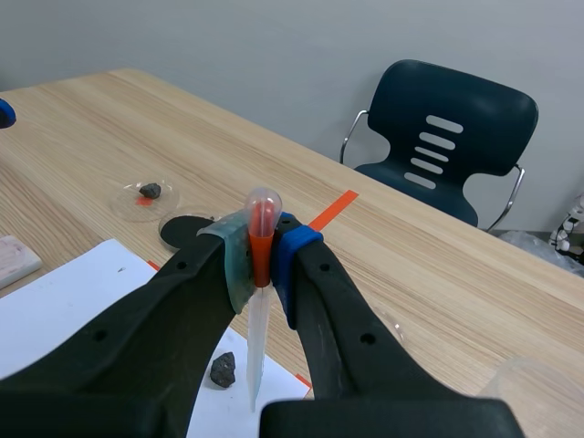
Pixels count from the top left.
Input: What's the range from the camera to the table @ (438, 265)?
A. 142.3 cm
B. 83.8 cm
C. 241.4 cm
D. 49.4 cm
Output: D. 49.4 cm
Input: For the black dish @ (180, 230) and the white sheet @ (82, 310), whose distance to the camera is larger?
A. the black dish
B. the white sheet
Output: A. the black dish
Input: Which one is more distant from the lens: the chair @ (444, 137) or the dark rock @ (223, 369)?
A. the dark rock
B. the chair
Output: B. the chair
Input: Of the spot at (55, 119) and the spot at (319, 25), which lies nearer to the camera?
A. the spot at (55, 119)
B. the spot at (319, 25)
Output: A. the spot at (55, 119)
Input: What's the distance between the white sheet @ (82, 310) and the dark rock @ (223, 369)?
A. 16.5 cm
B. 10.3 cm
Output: A. 16.5 cm
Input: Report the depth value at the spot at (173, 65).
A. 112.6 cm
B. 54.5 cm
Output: A. 112.6 cm
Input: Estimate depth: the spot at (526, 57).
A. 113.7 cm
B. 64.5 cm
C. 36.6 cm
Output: A. 113.7 cm
